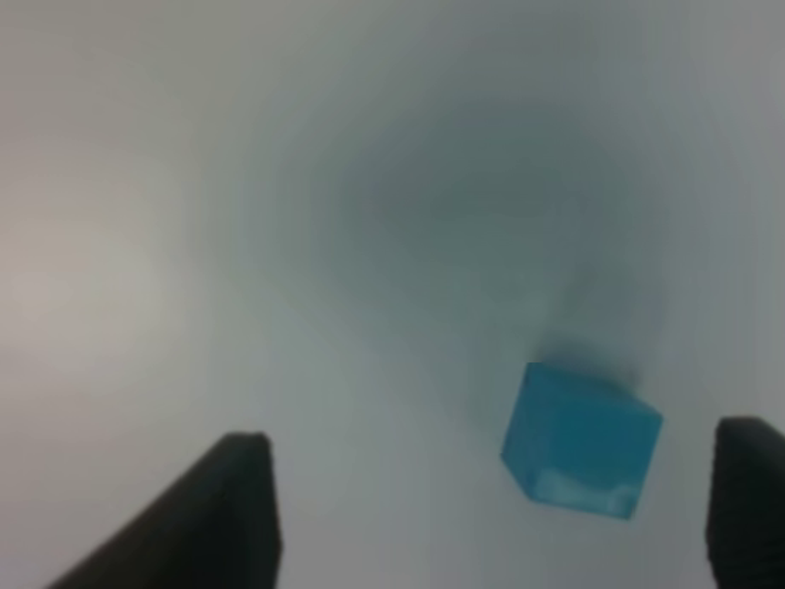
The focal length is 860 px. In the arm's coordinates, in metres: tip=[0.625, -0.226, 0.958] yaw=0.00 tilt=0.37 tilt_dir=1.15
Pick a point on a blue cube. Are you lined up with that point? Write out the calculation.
Blue cube: at (580, 443)
Going straight down, the gripper lands at: (362, 301)
Gap right in the image ≈ 0.071 m
Gap up in the image ≈ -0.045 m
Image right, in the arm's axes = (cos(yaw), sin(yaw)) = (cos(0.00), sin(0.00)) = (1.000, 0.000)
Image up, in the arm's axes = (-sin(yaw), cos(yaw)) = (0.000, 1.000)
Move = gap right × image right + gap up × image up = 0.071 × (1.000, 0.000) + (-0.045) × (0.000, 1.000) = (0.071, -0.045) m
New position = tip + move = (0.625, -0.226) + (0.071, -0.045) = (0.696, -0.271) m
Distance to move = √(0.071² + (-0.045)²) = 0.084 m
Lined up (within 0.02 m)? 0.084 ≥ 0.02, so no
